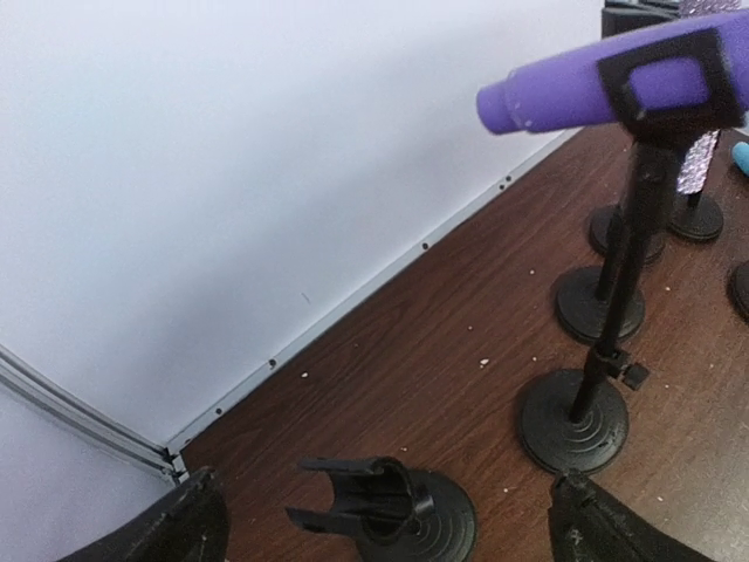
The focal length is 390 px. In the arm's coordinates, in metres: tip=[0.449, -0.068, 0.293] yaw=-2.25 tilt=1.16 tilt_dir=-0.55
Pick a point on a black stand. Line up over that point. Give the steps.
Black stand: at (402, 514)
Spot straight below the gripper: (477, 549)
Offset right in the image ≈ -0.014 m
Offset up in the image ≈ 0.006 m
Image right, in the arm's axes = (cos(yaw), sin(yaw)) = (cos(-2.25), sin(-2.25)) = (-0.628, -0.778)
Image up, in the arm's axes = (-sin(yaw), cos(yaw)) = (0.778, -0.628)
Move = offset right * image right + offset up * image up = -0.014 * (-0.628, -0.778) + 0.006 * (0.778, -0.628) = (0.013, 0.007) m
New position = tip + move = (0.449, -0.068) + (0.013, 0.007) = (0.462, -0.061) m
Length of the move = sqrt(0.013^2 + 0.007^2) = 0.015 m
Lined up already (within 0.02 m)? 0.015 < 0.02, so yes
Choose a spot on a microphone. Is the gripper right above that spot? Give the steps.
Microphone: at (557, 93)
Spot straight below the gripper: (477, 549)
Offset right in the image ≈ 0.076 m
Offset up in the image ≈ 0.116 m
Image right, in the arm's axes = (cos(yaw), sin(yaw)) = (cos(-2.25), sin(-2.25)) = (-0.628, -0.778)
Image up, in the arm's axes = (-sin(yaw), cos(yaw)) = (0.778, -0.628)
Move = offset right * image right + offset up * image up = 0.076 * (-0.628, -0.778) + 0.116 * (0.778, -0.628) = (0.043, -0.132) m
New position = tip + move = (0.449, -0.068) + (0.043, -0.132) = (0.492, -0.200) m
Length of the move = sqrt(0.043^2 + (-0.132)^2) = 0.139 m
Lined up (within 0.02 m)? 0.139 >= 0.02, so no
